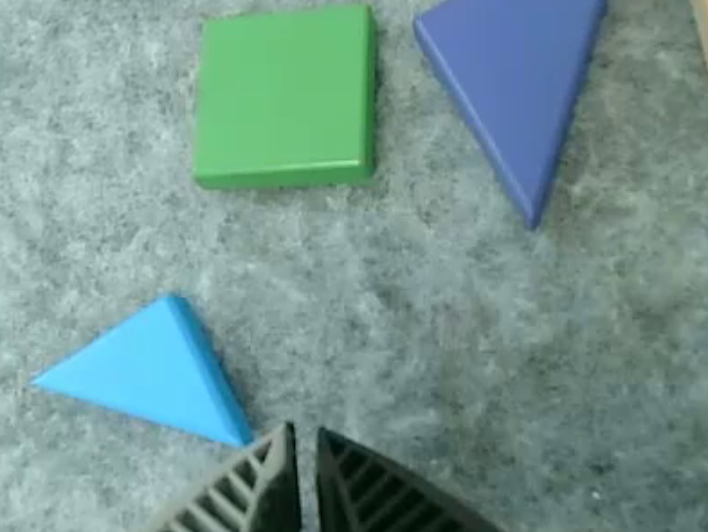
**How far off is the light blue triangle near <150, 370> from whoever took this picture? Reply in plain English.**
Depth: 16.5 centimeters.

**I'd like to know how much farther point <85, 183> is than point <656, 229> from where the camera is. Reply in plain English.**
2.8 centimeters behind.

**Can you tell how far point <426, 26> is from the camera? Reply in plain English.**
It's about 17.1 centimeters away.

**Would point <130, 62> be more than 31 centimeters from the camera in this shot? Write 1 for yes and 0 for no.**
0

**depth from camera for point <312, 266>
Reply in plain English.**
The camera is 16.9 centimeters from point <312, 266>.

